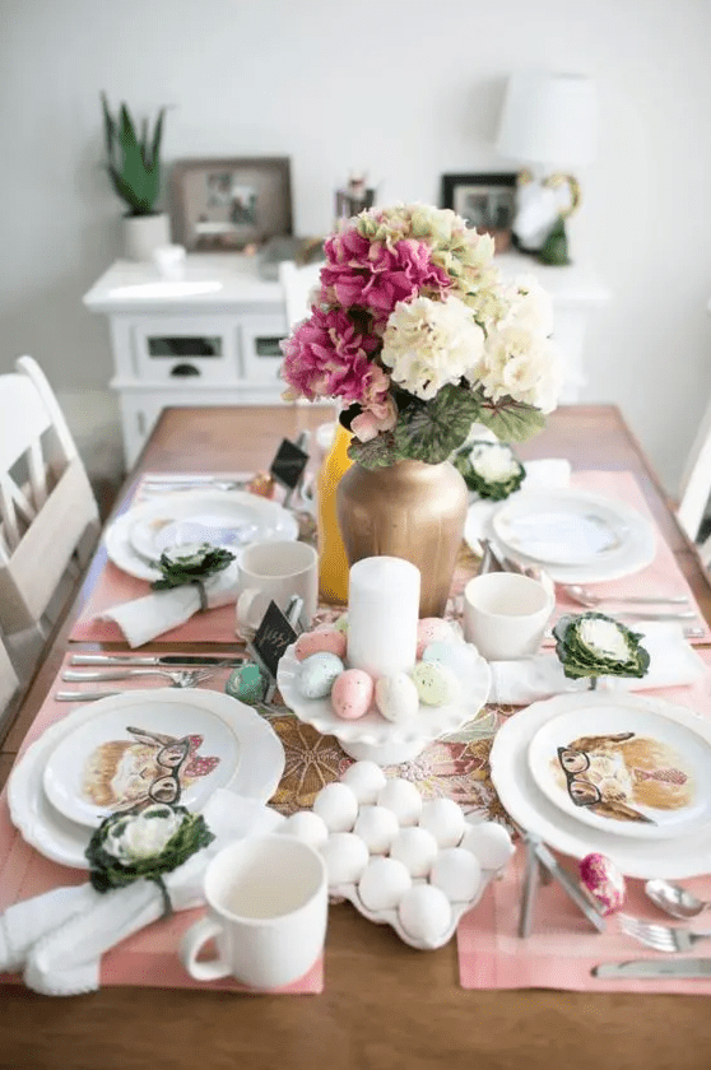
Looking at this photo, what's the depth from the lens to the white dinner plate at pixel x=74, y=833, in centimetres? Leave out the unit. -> 154.8
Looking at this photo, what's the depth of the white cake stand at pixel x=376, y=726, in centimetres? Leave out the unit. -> 159.7
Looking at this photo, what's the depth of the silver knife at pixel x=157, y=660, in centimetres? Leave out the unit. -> 183.0
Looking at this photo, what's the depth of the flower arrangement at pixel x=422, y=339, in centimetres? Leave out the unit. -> 160.5
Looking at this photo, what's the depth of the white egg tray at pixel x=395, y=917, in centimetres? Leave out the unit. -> 145.7
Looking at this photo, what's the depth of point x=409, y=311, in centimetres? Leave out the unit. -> 160.4
